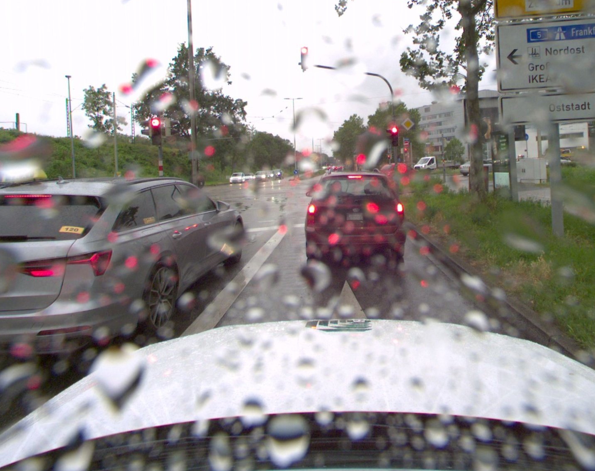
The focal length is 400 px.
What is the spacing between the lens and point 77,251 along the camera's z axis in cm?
317

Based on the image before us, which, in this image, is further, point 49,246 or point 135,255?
point 135,255

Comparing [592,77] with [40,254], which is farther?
[592,77]

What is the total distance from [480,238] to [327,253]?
2798 mm

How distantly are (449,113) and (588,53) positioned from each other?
7.78ft

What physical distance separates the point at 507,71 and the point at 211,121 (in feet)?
187

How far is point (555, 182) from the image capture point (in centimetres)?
1894

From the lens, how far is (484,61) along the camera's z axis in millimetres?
6277

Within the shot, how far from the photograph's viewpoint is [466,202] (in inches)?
404

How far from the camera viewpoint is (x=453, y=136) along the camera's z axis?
6689 mm

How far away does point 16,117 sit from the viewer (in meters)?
42.5

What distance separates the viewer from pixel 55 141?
152 ft

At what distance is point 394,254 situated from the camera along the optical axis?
613cm

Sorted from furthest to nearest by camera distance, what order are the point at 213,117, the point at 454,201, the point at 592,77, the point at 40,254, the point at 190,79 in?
the point at 213,117
the point at 190,79
the point at 454,201
the point at 592,77
the point at 40,254

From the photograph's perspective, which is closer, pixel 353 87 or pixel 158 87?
pixel 353 87

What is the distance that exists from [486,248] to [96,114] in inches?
1979

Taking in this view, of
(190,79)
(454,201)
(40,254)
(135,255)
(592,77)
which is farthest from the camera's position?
(190,79)

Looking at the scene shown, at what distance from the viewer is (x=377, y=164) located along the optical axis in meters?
6.09

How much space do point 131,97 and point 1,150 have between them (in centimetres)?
3306

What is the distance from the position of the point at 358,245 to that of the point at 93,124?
161ft

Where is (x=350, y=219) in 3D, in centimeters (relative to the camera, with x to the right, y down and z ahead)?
(84, -25, 621)

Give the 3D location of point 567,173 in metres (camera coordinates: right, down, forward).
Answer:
(14.61, -3.20, 20.22)

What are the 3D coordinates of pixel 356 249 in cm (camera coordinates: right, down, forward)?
(93, 20, 621)
